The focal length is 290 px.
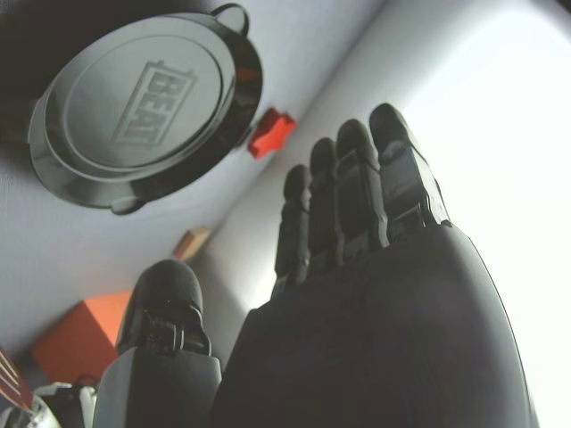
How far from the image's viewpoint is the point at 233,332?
481mm

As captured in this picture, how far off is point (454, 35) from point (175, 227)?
0.340 m

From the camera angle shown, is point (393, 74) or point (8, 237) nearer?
point (8, 237)

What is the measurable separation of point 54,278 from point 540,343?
518 millimetres

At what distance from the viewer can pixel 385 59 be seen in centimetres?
28.5

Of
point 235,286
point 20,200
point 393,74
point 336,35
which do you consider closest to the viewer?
point 20,200

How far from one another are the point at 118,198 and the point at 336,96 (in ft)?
0.753

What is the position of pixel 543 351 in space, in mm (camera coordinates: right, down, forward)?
(293, 158, 345)

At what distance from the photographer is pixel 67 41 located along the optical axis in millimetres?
116

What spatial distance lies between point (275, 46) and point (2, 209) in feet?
0.654

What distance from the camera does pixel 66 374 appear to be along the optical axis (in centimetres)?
30.9

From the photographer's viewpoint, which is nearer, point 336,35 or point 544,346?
point 336,35

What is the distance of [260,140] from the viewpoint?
27.5cm

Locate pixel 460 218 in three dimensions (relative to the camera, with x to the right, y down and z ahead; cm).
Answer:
(17.6, -0.3, 32.2)

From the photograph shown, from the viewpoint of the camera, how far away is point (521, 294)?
32.9 centimetres

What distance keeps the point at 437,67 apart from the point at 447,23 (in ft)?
0.120

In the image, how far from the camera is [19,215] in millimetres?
172

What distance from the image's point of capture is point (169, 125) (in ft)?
0.641

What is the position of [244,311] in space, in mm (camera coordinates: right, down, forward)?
(-90, 141, 454)

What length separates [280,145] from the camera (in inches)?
12.17

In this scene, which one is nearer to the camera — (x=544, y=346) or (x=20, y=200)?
(x=20, y=200)

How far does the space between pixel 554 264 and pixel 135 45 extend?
1.353 ft

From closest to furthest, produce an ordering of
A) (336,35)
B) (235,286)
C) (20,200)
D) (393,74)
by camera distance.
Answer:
(20,200) < (336,35) < (393,74) < (235,286)
